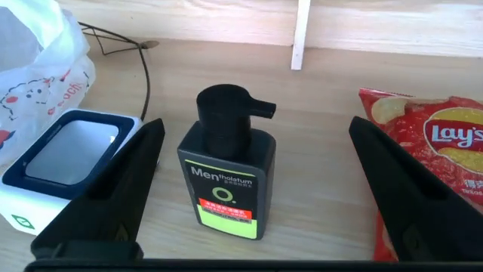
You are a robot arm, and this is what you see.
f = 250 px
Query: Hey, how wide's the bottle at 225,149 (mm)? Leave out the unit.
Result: 64
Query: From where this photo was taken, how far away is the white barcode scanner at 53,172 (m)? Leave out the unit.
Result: 0.209
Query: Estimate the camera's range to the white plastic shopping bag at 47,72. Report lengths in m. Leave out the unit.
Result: 0.323
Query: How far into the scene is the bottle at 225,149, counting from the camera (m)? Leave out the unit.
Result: 0.154
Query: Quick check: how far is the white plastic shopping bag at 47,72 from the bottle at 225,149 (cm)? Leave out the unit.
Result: 31.5
